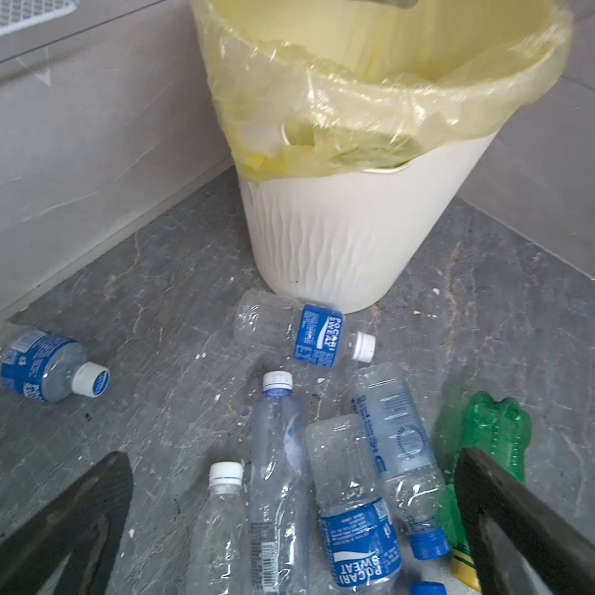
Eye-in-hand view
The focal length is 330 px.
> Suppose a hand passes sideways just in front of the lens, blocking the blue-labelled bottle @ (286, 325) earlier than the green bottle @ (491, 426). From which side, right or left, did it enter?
Left
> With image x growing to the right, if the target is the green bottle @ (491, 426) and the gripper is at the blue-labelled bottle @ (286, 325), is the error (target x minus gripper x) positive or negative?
Positive
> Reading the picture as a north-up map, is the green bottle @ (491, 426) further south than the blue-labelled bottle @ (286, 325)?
Yes
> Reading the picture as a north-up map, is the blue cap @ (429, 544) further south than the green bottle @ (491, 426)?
Yes
